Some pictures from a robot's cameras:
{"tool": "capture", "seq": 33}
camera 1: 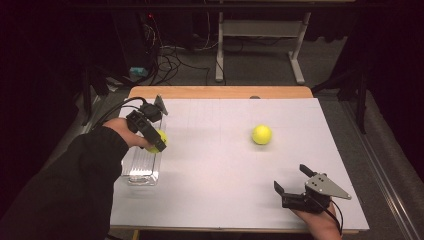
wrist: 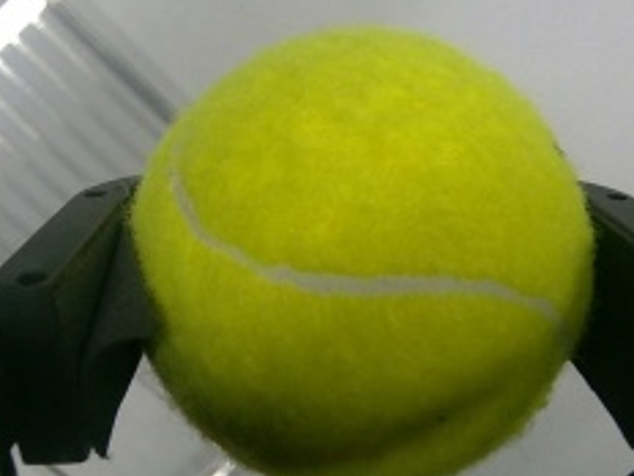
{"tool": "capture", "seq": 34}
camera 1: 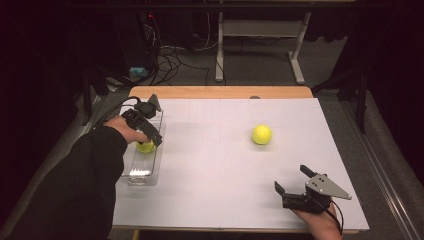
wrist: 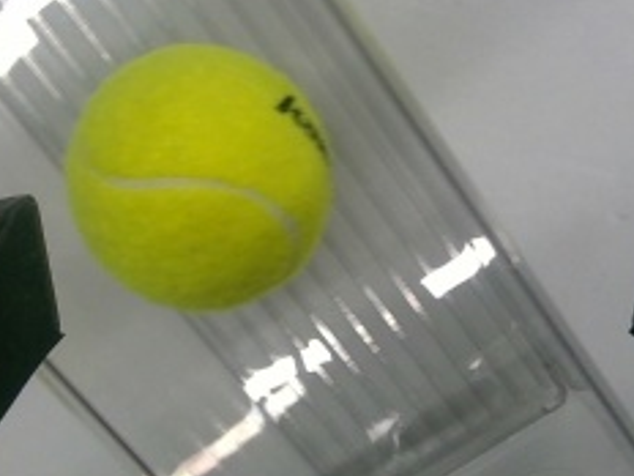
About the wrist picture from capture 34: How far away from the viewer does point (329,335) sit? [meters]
0.205 metres.
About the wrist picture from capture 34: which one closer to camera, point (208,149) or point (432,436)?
Point (208,149).
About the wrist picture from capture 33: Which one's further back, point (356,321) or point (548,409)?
Point (548,409).
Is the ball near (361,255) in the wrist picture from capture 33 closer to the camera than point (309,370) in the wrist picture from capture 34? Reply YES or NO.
YES.
